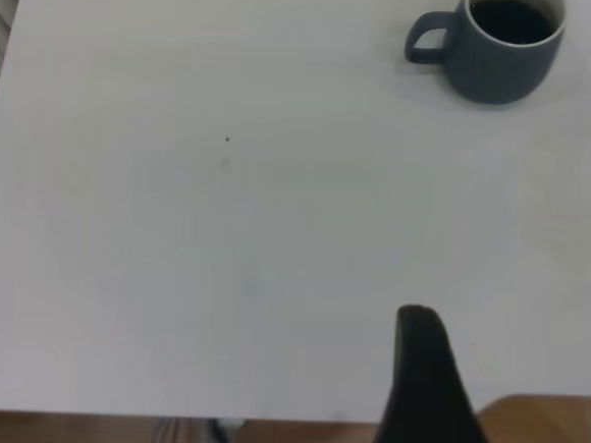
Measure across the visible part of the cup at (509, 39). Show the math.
Actual size ~ 9.3 cm
Edges: (457, 6), (551, 66)
Apparent size = sqrt((551 - 457)**2 + (66 - 6)**2) = 112 px
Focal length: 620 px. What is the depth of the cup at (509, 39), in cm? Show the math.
Distance from the camera = focal length * actual size / apparent size = 620 * 9.3 / 112 = 51.5 cm
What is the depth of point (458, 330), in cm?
48.8
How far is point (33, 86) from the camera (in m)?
0.587
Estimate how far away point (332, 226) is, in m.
0.524
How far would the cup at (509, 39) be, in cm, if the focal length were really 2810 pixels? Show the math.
Distance from the camera = focal length * actual size / apparent size = 2810 * 9.3 / 112 = 233.3 cm
